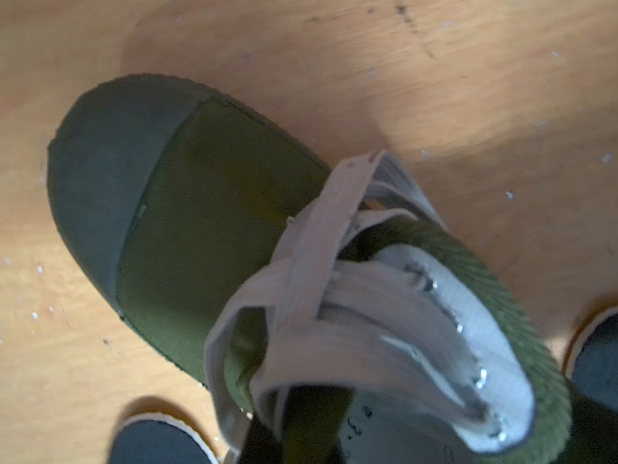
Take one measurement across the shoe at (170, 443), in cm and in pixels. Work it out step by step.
Real span ≈ 5.2 cm
Endpoints: (112, 443), (205, 443)
Span in pixels = 205 − 112 = 93 px
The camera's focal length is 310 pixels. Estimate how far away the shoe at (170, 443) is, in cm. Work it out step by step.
Distance from the camera = focal length × real span ÷ span in pixels = 310 × 5.2 ÷ 93 = 17.3 cm
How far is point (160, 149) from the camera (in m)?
0.114
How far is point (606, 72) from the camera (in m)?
0.138
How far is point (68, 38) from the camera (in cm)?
13.8
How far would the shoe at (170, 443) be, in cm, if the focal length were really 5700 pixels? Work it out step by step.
Distance from the camera = focal length × real span ÷ span in pixels = 5700 × 5.2 ÷ 93 = 318.7 cm
